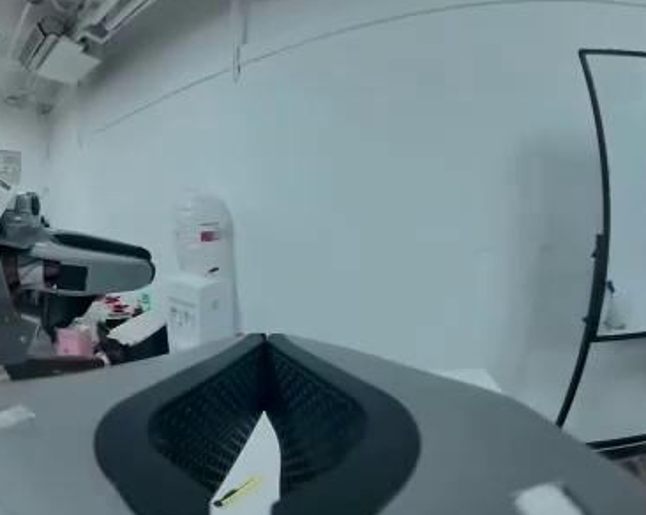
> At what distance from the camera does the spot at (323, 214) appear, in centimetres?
123.7 centimetres
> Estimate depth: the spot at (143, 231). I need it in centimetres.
180.3 centimetres
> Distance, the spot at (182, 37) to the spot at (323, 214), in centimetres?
177.5 centimetres
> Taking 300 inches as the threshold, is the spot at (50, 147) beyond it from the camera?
No
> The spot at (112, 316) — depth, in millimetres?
1452 millimetres
